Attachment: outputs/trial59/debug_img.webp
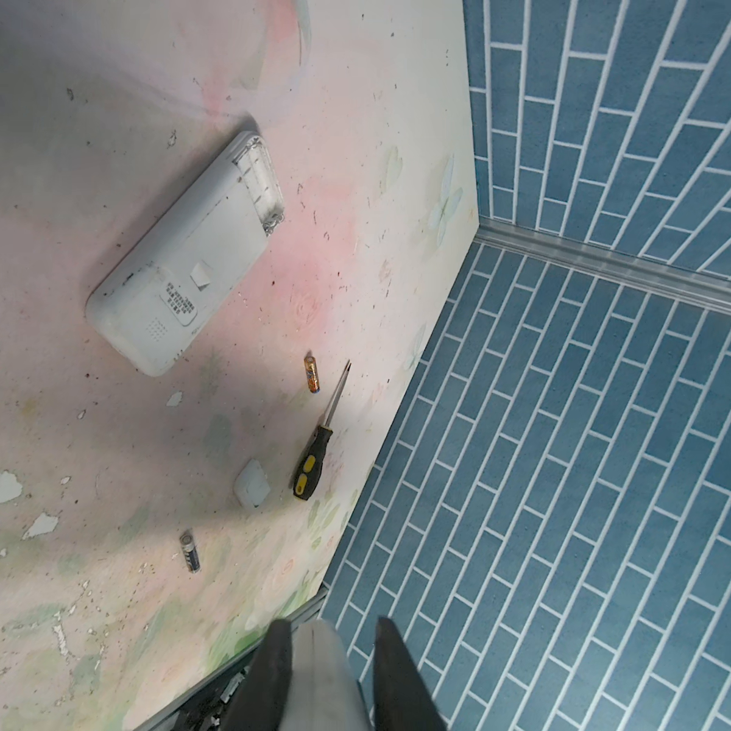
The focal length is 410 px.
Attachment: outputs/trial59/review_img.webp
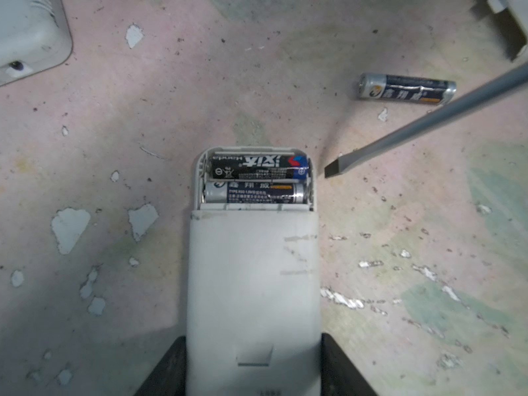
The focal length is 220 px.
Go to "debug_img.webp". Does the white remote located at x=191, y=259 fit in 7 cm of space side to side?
Yes
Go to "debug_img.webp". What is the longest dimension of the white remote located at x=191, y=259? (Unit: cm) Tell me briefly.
The span of the white remote located at x=191, y=259 along its longest direction is 13.5 cm.
